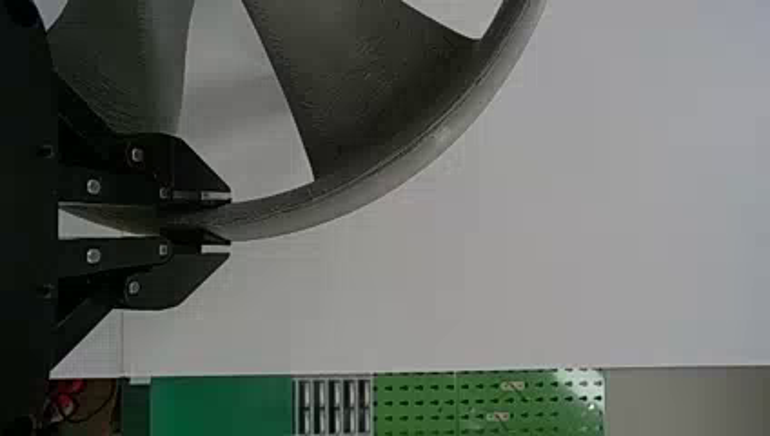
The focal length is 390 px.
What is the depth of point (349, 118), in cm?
15.6
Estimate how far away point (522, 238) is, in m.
0.402
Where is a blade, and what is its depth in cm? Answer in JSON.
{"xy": [367, 59], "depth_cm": 15.5}
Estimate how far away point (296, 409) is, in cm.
109.0
